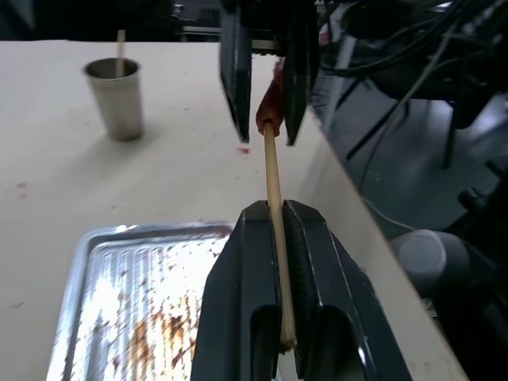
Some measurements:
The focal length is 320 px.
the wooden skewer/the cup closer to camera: The wooden skewer
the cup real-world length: 0.103 m
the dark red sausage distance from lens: 0.137 m
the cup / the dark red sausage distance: 0.289 m
